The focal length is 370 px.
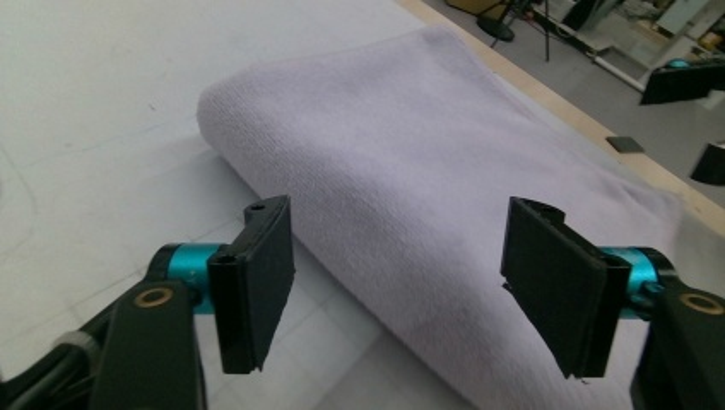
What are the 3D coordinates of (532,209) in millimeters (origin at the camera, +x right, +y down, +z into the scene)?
(40, 1, 87)

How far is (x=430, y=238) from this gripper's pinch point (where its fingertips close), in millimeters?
14

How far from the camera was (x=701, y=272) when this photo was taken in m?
0.234

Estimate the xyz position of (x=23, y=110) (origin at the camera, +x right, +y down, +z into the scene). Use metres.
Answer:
(-0.135, -0.038, 0.146)

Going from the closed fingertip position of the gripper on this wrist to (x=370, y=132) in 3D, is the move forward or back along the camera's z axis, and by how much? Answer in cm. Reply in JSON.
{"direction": "forward", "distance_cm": 4.4}

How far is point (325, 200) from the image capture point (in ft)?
0.419

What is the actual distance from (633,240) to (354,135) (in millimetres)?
152

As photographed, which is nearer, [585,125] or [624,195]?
[624,195]

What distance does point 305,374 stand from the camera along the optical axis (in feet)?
0.390

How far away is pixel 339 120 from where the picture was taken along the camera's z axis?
155 millimetres

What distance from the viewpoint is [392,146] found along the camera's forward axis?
0.516 feet

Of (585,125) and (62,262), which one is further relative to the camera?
(585,125)

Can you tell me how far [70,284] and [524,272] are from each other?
131 mm

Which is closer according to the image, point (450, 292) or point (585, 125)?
point (450, 292)

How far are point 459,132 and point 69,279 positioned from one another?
6.59 inches

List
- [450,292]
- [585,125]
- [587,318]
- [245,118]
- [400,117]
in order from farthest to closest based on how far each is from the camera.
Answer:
[585,125]
[400,117]
[245,118]
[450,292]
[587,318]

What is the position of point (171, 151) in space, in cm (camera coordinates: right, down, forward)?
(-8.1, -2.3, 15.7)

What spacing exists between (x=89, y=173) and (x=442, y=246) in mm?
132

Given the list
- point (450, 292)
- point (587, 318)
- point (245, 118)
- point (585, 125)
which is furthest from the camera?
point (585, 125)

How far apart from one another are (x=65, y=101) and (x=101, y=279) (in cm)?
8.9

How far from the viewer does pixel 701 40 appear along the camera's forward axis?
2724 mm

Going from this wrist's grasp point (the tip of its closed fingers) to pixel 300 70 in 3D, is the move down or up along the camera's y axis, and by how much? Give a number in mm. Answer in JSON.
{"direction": "up", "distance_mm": 64}

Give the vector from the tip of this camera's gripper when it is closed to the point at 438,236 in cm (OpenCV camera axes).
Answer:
(1.4, 0.3, 0.4)

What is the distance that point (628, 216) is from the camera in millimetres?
200

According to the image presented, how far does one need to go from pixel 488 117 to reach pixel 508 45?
2.461 metres

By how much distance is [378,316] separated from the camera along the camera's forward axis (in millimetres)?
131

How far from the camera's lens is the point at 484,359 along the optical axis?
0.099 meters
